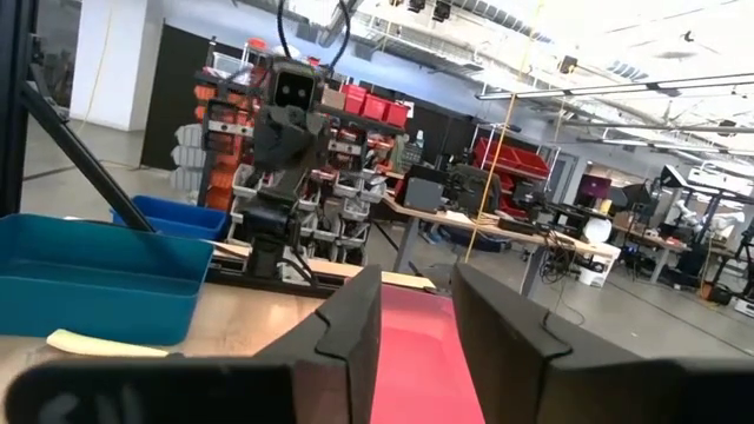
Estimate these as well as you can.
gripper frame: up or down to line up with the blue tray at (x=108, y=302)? down
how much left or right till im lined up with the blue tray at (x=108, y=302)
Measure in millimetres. 294 mm left
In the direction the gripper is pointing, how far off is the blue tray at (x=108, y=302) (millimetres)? approx. 242 mm
